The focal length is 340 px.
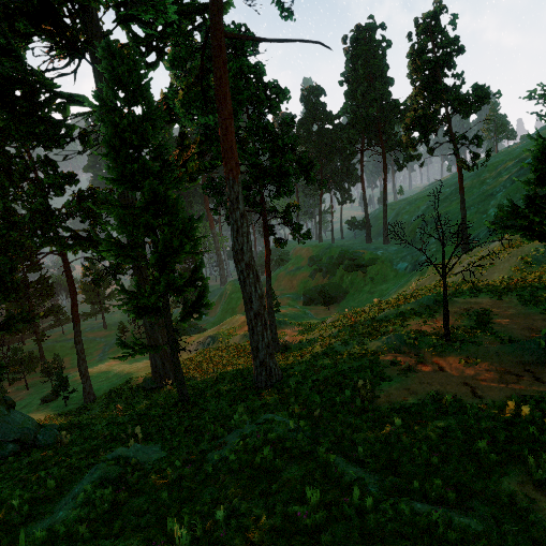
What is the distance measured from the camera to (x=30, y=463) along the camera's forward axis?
13.4 m

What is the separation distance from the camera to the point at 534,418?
324 inches

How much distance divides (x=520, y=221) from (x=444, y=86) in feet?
84.4

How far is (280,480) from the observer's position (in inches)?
272

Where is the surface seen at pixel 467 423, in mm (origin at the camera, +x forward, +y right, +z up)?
(8507, 4931, -3778)

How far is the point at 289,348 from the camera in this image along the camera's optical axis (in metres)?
28.0

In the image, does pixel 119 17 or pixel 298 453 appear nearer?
pixel 298 453

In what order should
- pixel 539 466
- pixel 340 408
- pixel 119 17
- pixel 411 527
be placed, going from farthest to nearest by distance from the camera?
1. pixel 119 17
2. pixel 340 408
3. pixel 539 466
4. pixel 411 527

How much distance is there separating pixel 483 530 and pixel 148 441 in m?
11.1

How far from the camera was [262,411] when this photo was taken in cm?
1282

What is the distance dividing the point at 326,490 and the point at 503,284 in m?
18.0

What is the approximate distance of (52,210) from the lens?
2953 cm

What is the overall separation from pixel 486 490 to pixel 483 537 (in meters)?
1.86

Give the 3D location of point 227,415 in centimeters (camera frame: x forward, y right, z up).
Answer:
(1319, -161, -527)

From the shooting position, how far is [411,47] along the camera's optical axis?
31.5 m

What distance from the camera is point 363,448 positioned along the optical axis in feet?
28.1

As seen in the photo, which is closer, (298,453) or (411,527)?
(411,527)

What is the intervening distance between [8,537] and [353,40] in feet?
214

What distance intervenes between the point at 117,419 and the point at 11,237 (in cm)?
1904

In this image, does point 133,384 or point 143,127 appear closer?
point 143,127

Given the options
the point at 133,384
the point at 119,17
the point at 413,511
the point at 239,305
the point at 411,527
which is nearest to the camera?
the point at 411,527

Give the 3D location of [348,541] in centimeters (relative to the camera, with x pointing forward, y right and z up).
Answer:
(507, 111, -385)

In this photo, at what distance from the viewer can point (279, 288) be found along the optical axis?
6418 centimetres
